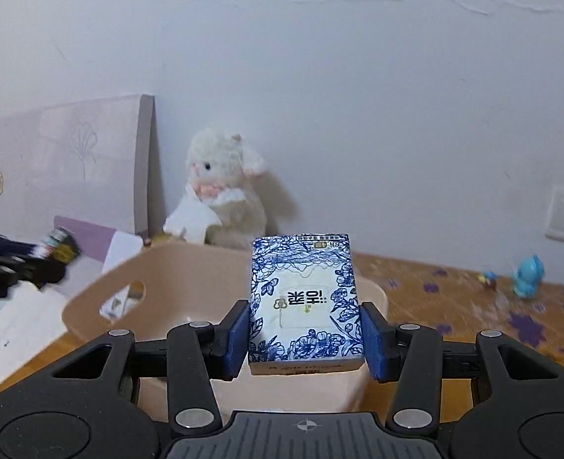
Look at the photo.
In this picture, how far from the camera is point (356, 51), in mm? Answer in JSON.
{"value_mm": 548}
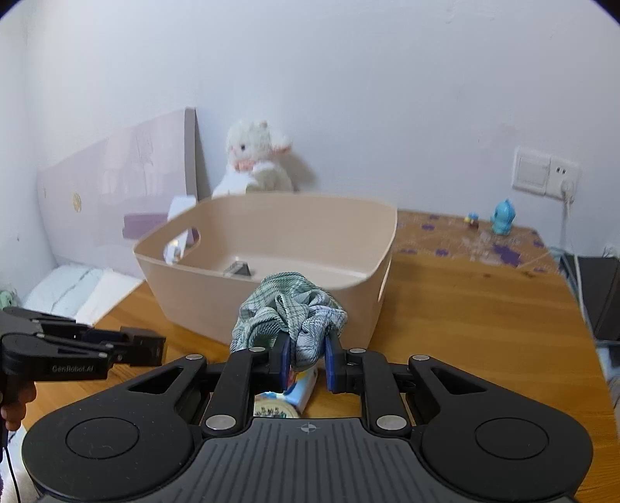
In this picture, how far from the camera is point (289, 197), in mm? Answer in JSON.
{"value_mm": 408}
